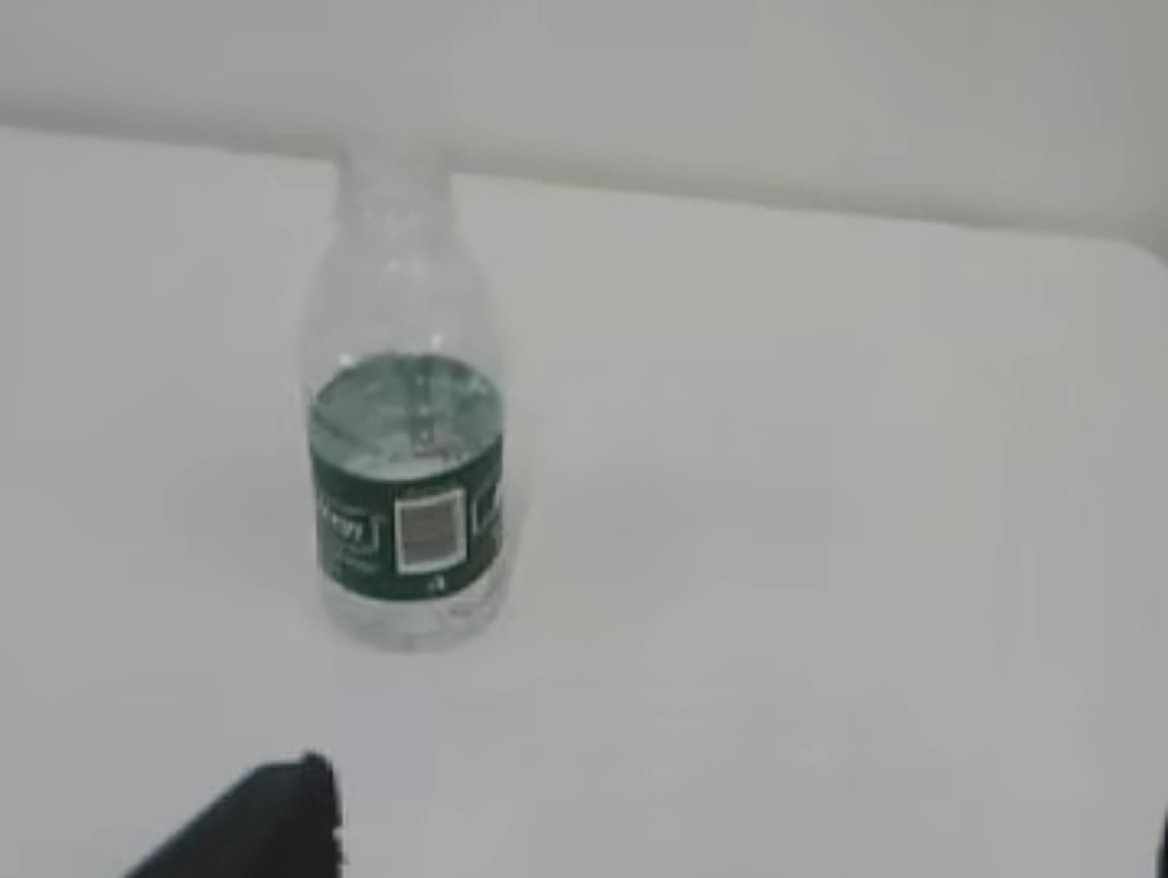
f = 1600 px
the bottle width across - 56 millimetres
